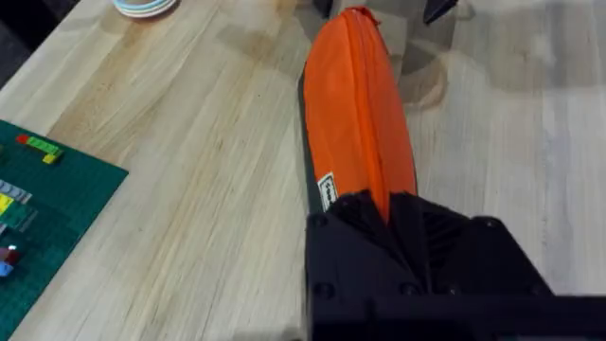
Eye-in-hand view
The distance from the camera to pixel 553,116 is 32.3 centimeters.
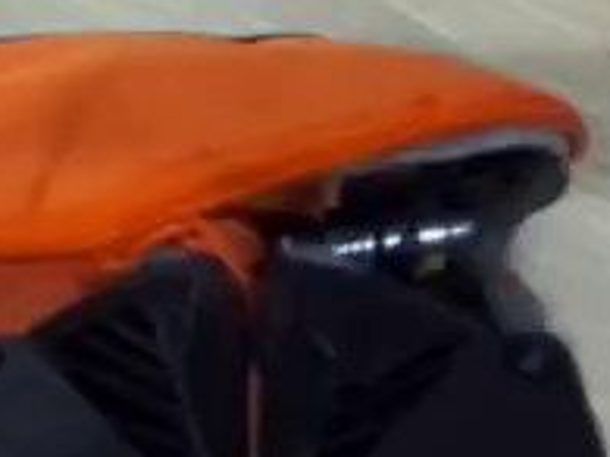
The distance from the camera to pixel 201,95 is 22.1 centimeters.
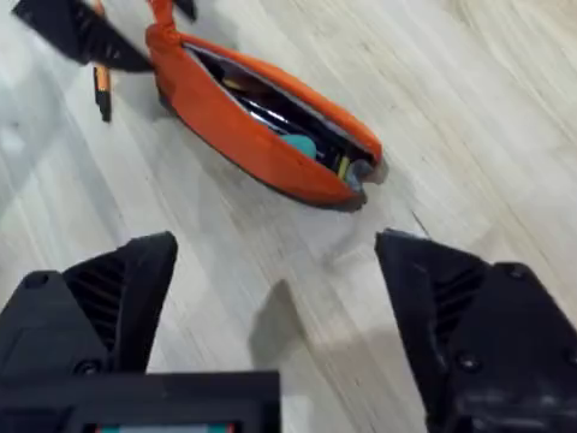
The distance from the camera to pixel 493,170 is 37.0 centimeters.
